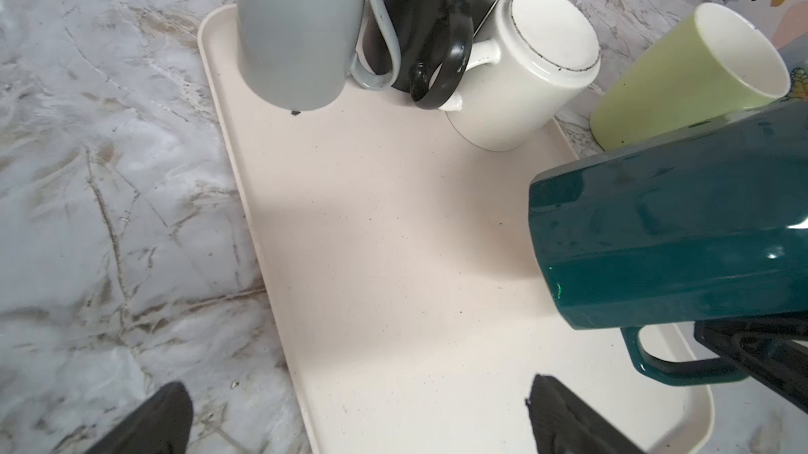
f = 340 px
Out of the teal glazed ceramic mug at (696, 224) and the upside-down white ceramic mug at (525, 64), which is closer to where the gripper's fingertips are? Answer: teal glazed ceramic mug
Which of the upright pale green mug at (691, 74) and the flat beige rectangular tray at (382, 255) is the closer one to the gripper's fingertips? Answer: flat beige rectangular tray
